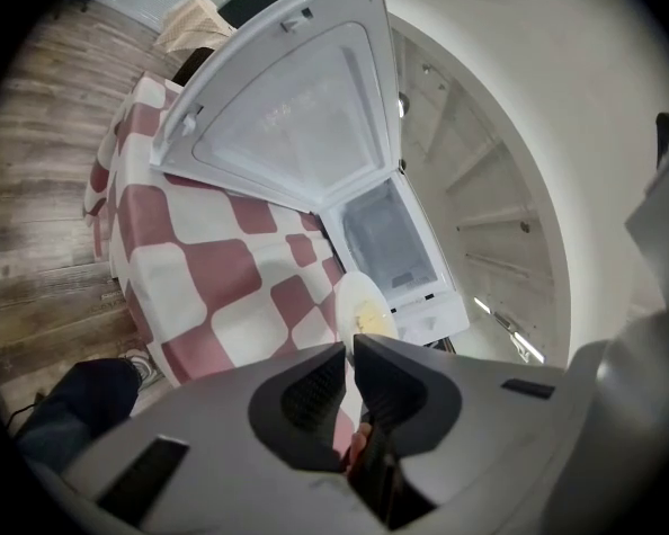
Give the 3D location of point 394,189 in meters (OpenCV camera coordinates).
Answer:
(0.153, -0.198, 0.390)

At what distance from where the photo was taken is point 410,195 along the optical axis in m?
0.368

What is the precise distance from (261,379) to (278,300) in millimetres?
185

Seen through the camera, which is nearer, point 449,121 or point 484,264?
point 449,121

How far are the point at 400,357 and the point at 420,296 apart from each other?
0.393 metres

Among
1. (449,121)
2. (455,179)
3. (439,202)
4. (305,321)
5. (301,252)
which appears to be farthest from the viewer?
(439,202)

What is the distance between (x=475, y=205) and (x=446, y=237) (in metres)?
1.269

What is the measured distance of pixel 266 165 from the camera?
0.207m

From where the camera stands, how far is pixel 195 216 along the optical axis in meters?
0.160

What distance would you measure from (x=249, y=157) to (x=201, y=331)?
0.673 feet

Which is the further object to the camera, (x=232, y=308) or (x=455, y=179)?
(x=455, y=179)

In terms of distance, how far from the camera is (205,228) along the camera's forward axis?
0.170 meters

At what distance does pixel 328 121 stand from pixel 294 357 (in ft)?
0.811

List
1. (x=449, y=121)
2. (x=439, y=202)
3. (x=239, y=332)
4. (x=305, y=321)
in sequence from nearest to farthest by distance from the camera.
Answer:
(x=239, y=332) → (x=305, y=321) → (x=449, y=121) → (x=439, y=202)

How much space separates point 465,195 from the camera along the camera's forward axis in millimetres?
3209

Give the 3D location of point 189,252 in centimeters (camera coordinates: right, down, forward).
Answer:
(-14.9, -1.3, 14.5)

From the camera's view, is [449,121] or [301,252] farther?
[449,121]

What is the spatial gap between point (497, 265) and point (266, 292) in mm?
4766

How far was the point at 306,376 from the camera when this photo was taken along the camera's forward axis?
69 millimetres

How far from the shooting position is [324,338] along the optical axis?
11.78 inches

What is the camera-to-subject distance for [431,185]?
3962 millimetres

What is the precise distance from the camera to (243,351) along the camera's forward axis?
0.161 m

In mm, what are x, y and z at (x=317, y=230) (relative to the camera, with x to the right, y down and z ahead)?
(-47, -100, 448)
